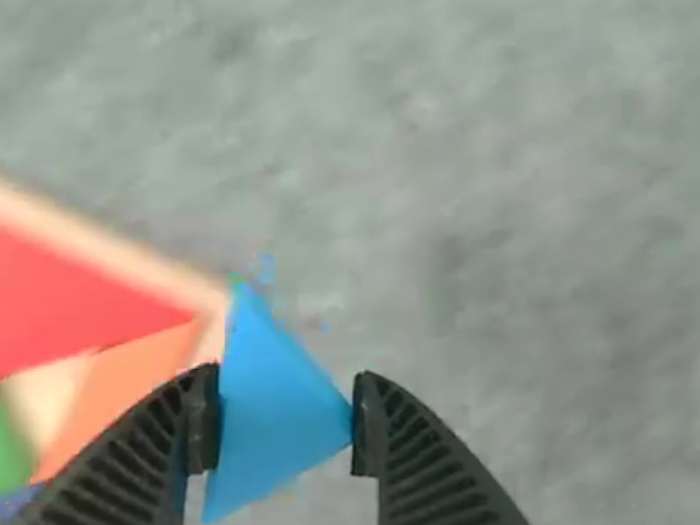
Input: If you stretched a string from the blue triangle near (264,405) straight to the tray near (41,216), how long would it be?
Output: 117 mm
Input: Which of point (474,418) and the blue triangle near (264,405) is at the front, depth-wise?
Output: The blue triangle near (264,405)
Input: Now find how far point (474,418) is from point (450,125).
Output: 104 mm
